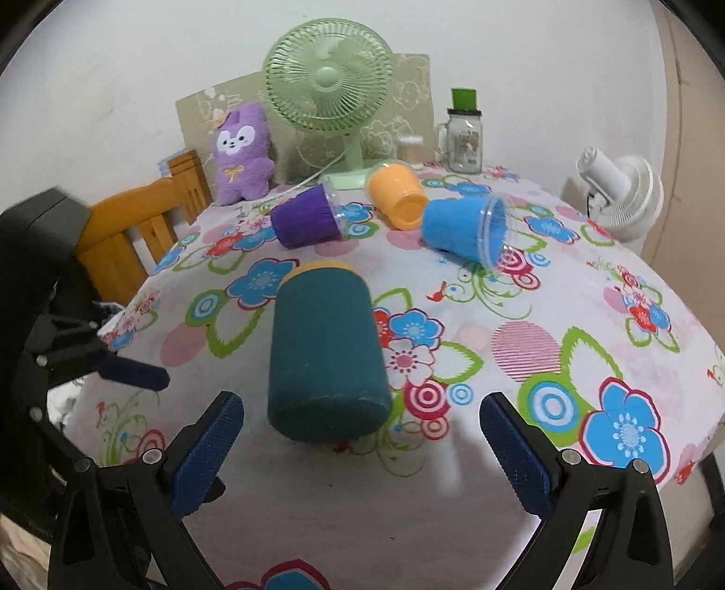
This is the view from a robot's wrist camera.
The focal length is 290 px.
[request] Distance from pixel [550, 407] to the flowered tabletop seen at [574, 348]? [millimeters] Digits only.
[reply] 62
[request] What depth does the camera see the teal cup seen at [327, 355] at? [millimeters] Digits only.
[reply] 134
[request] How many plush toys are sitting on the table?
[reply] Just one
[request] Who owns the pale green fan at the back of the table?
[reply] I can't tell from the photo who owns the fan.
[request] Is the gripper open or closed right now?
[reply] The gripper is open, with a wide gap between its two fingers.
